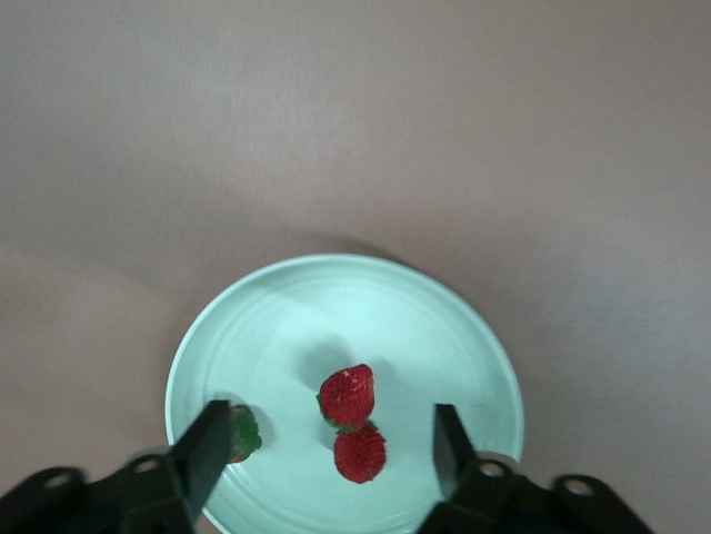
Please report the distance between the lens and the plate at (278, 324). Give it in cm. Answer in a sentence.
The plate at (278, 324) has a depth from the camera of 24.7 cm.
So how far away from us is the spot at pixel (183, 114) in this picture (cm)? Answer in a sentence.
The estimated depth of the spot at pixel (183, 114) from the camera is 23.6 cm.
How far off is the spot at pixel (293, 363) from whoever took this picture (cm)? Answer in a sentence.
The distance between the lens and the spot at pixel (293, 363) is 25.3 cm.
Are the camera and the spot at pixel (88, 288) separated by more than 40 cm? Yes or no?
no
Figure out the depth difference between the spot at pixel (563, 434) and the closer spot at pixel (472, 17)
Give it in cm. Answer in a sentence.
Along the optical axis, the spot at pixel (563, 434) is offset behind the spot at pixel (472, 17) by 3.9 cm.
